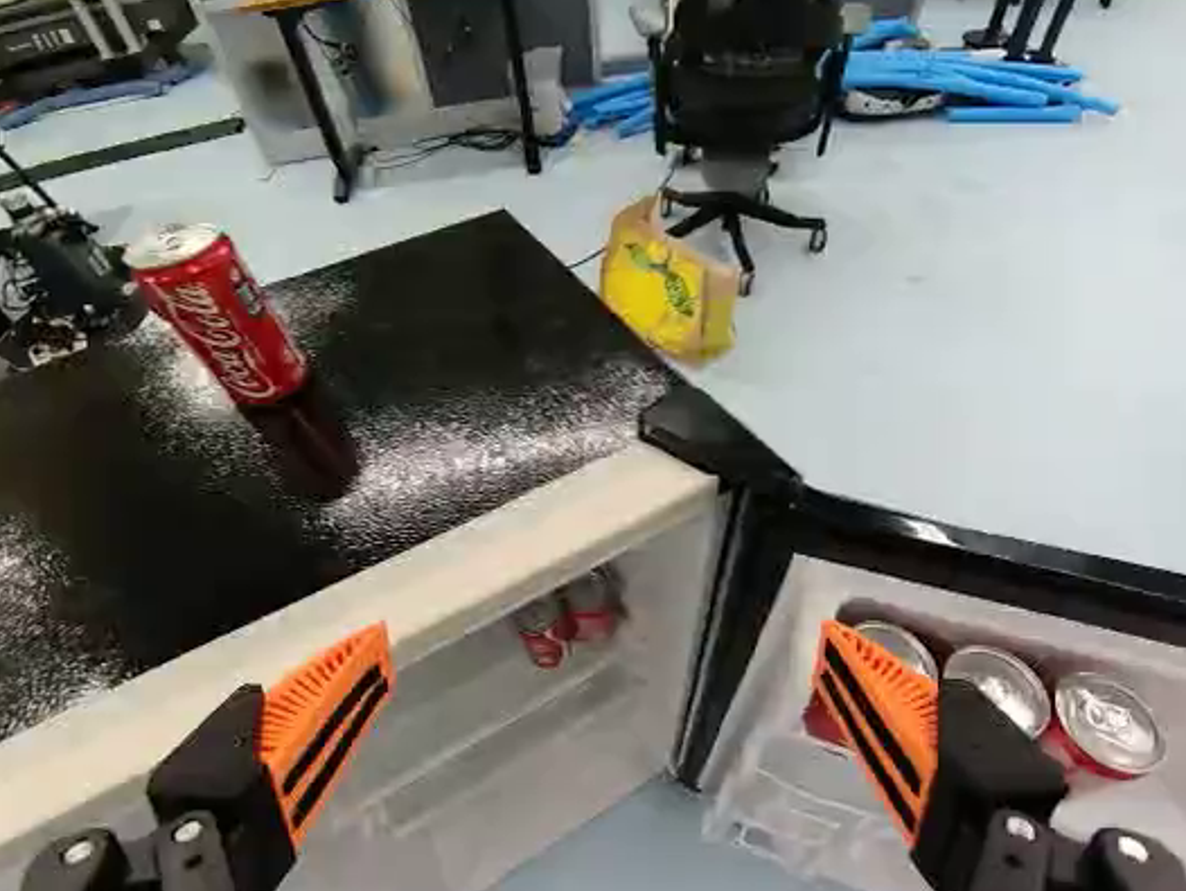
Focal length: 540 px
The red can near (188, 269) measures 5.1 cm across.
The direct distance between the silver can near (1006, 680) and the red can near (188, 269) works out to 50.8 cm.
